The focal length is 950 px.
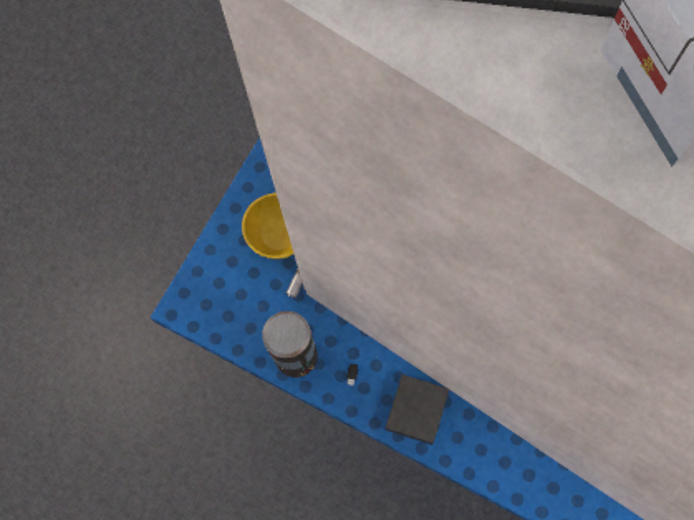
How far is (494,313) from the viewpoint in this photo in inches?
29.62

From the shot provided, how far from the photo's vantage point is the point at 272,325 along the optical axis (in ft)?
3.415

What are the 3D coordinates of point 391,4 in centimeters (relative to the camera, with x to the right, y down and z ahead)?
(2.3, -13.3, 49.9)

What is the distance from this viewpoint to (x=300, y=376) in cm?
115.3

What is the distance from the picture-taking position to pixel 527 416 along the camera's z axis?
1005 millimetres

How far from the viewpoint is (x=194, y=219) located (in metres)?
2.116

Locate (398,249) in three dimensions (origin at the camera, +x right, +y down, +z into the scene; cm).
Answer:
(4.1, -0.8, 76.5)

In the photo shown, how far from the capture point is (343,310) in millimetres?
1131

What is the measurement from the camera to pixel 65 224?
2.123 metres

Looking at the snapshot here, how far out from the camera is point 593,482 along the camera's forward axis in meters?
1.092

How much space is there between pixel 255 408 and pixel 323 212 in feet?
4.080

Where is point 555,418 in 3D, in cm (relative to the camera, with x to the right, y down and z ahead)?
(20.7, 15.7, 93.1)

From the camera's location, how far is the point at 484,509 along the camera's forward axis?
1.915 metres
